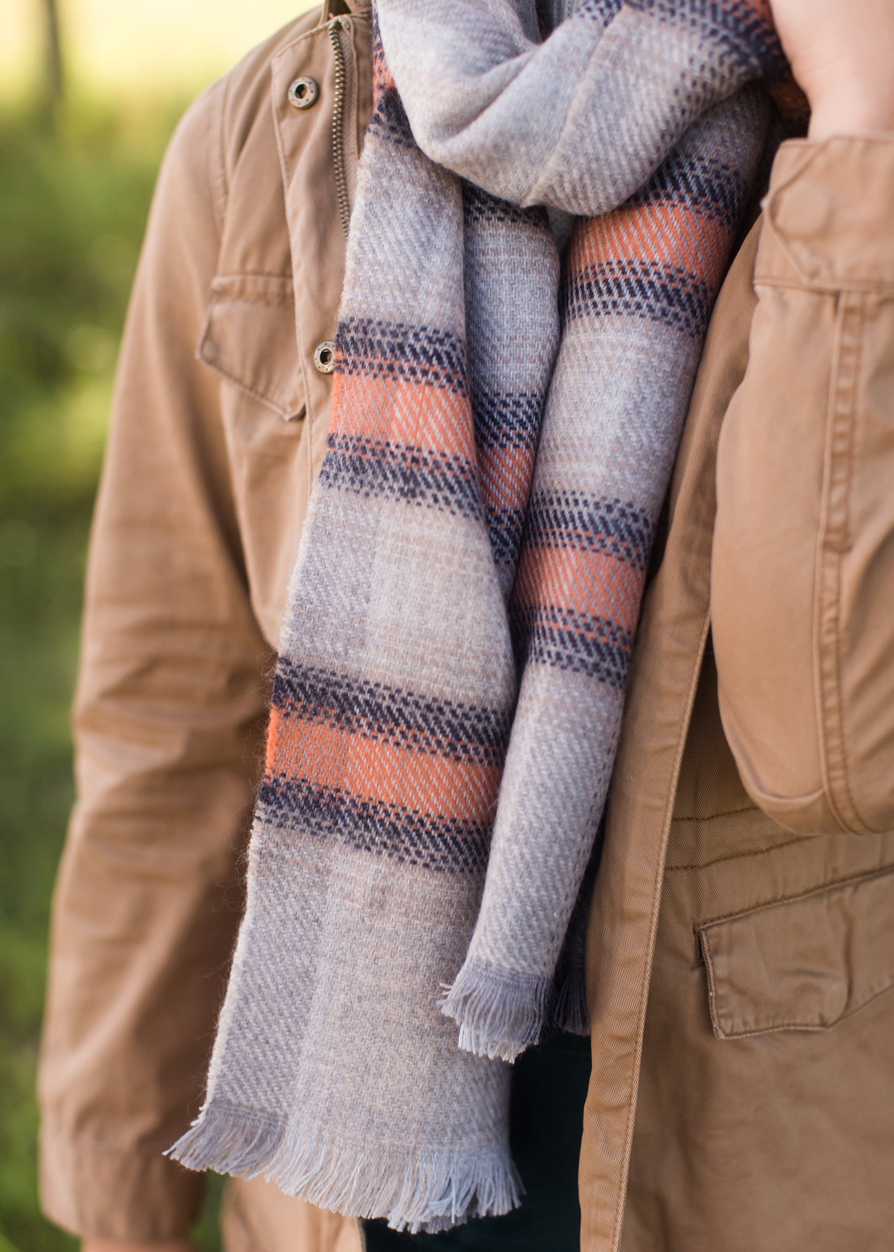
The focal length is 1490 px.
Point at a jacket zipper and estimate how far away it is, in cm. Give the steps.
Position in the image: (339, 129)
Opposite edges: (335, 21), (344, 234)
Apparent size = sqrt((344 - 335)^2 + (234 - 21)^2) = 213 px
Physical size: about 10.2 cm
Distance from the camera = focal length * physical size / apparent size = 1490 * 10.2 / 213 = 71.4 cm
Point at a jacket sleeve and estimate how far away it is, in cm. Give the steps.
Position in the image: (153, 750)
Opposite edges: (118, 1232), (214, 93)
Apparent size = sqrt((214 - 118)^2 + (1232 - 93)^2) = 1143 px
Physical size: about 63.0 cm
Distance from the camera = focal length * physical size / apparent size = 1490 * 63.0 / 1143 = 82.1 cm
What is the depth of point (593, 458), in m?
0.661
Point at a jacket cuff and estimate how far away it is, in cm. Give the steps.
Position in the image: (116, 1189)
Opposite edges: (40, 1171), (198, 1211)
Apparent size = sqrt((198 - 40)^2 + (1211 - 1171)^2) = 163 px
Physical size: about 9.1 cm
Distance from the camera = focal length * physical size / apparent size = 1490 * 9.1 / 163 = 83.2 cm
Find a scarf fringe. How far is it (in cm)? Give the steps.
Position in the image: (353, 1172)
Opposite edges: (178, 1139), (518, 1202)
Apparent size = sqrt((518 - 178)^2 + (1202 - 1139)^2) = 346 px
Physical size: about 15.8 cm
Distance from the camera = focal length * physical size / apparent size = 1490 * 15.8 / 346 = 68.0 cm
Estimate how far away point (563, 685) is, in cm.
65.1
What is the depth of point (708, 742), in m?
0.683
